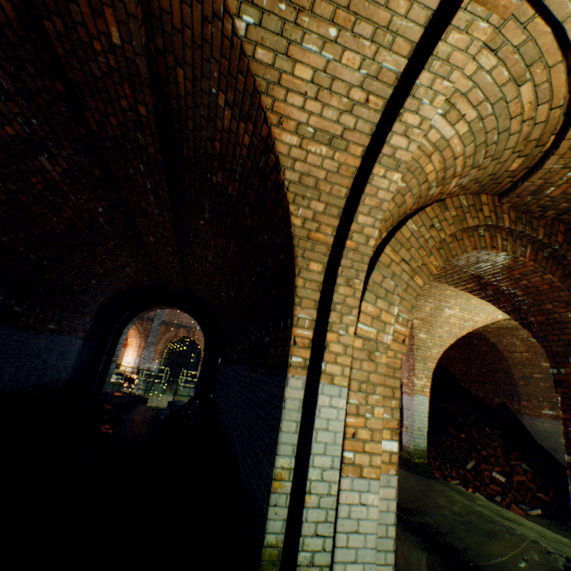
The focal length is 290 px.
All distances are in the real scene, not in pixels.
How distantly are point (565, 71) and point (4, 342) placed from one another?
8.95 meters

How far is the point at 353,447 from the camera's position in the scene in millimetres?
2365

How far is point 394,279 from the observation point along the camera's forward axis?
287 centimetres

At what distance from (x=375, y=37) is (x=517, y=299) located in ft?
13.9

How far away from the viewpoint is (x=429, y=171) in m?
2.80

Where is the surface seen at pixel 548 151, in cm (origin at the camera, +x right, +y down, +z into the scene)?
(263, -135, 286)

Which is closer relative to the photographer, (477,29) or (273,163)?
(477,29)

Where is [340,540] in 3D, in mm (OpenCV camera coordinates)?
(416, 1932, 2166)

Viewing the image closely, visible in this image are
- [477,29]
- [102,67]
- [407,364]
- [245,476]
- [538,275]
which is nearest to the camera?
[477,29]

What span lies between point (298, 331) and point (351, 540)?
5.40ft

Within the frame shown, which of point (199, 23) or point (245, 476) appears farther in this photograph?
point (245, 476)

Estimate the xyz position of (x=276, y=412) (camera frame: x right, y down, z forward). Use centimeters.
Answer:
(-9, 120, 270)

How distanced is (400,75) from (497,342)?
10.8m

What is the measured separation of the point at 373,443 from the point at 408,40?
3.14 meters

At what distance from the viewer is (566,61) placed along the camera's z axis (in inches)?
84.5

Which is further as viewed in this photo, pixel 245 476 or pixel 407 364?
pixel 407 364

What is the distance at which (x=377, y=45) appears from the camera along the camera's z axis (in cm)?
209

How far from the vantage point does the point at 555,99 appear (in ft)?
7.88

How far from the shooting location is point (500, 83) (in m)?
2.28

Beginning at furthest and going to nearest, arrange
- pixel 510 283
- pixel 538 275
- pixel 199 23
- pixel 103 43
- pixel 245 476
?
1. pixel 510 283
2. pixel 538 275
3. pixel 245 476
4. pixel 103 43
5. pixel 199 23

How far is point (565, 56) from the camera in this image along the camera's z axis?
2121mm

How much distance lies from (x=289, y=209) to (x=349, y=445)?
2.12 meters

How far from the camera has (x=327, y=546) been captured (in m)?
2.17
